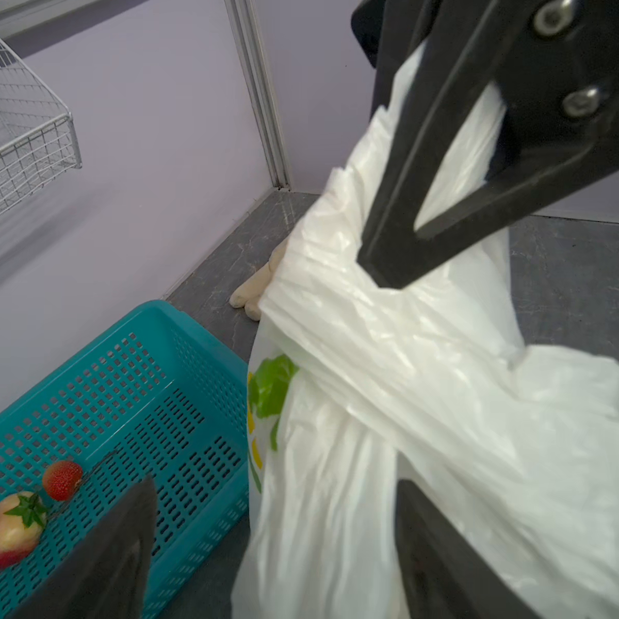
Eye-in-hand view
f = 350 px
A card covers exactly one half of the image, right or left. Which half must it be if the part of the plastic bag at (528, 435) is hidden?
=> right
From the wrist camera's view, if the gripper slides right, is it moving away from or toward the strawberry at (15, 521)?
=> away from
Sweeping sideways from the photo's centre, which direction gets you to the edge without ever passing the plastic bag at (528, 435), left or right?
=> left
